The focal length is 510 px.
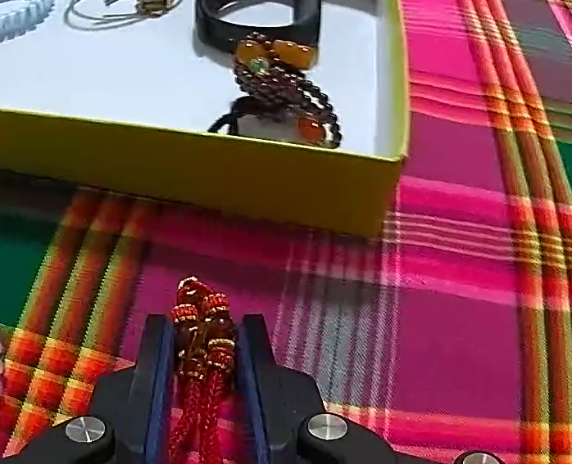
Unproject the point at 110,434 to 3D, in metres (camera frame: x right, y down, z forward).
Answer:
(-0.028, 0.034, 0.075)

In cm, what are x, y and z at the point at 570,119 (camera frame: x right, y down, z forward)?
(12.7, -4.6, 19.2)

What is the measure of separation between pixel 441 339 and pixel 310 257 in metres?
0.04

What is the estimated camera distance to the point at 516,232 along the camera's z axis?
6.13 inches

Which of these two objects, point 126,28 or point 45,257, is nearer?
point 45,257

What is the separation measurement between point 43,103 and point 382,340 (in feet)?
0.48

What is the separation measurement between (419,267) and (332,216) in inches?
1.21

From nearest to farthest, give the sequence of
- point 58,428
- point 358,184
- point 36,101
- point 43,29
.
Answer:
point 58,428 < point 358,184 < point 36,101 < point 43,29

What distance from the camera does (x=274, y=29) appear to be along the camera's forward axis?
0.18 metres

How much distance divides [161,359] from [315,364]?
44 mm

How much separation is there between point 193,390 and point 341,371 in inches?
1.49

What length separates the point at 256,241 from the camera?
5.76 inches

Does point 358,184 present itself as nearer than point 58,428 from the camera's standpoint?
No

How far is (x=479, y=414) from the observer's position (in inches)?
4.80

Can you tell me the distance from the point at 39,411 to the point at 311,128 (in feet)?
0.39

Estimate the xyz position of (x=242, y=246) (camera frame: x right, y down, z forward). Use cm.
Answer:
(-1.2, 0.4, 14.5)

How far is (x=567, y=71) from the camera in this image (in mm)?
213

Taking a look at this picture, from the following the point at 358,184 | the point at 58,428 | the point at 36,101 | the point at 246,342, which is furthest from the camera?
the point at 36,101

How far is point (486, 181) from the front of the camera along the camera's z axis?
0.548 ft

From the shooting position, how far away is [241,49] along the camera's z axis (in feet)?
0.52

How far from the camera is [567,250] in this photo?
153mm

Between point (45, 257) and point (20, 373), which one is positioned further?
point (45, 257)

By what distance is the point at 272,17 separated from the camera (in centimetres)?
21.2
